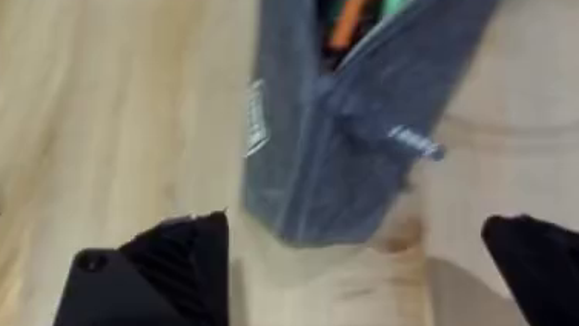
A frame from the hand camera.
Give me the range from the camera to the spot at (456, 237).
31.1 centimeters
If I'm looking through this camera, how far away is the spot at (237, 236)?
31.8 centimeters
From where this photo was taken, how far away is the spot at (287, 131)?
26.2 centimeters
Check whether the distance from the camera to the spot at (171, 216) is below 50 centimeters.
Yes
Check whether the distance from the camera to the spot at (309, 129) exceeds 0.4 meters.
No
